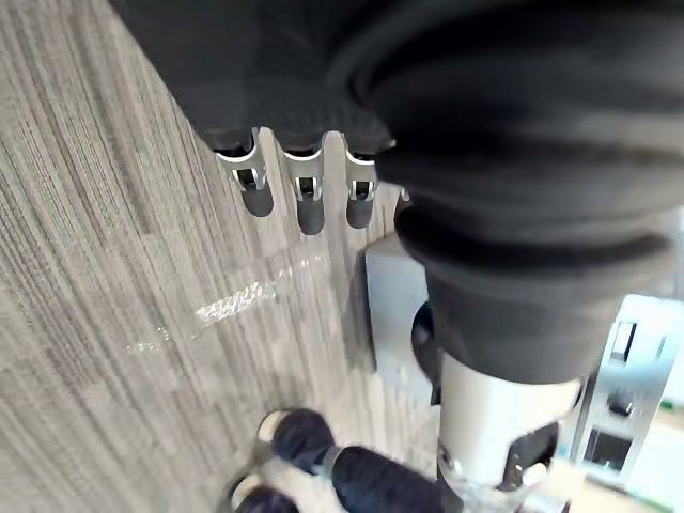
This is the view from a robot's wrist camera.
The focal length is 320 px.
depth of the point at column 338, row 308 relative to the point at column 185, row 423, how much more
[A] 0.192 meters [B] 0.300 meters

B

Has the point at column 354, row 335 got more than 3 meters of space between it and the camera?
[A] No [B] Yes

A

Tell me the distance from the camera to the point at column 288, row 232.
[A] 0.810 meters [B] 0.460 meters

A

Depth to the point at column 109, row 86, please.
[A] 0.119 meters [B] 0.489 meters [C] 0.993 meters [D] 0.241 meters

B

Checking: how far is the point at column 190, row 468 from my camera right now?
[A] 1.230 meters [B] 0.255 meters [C] 0.431 meters [D] 0.728 meters

D

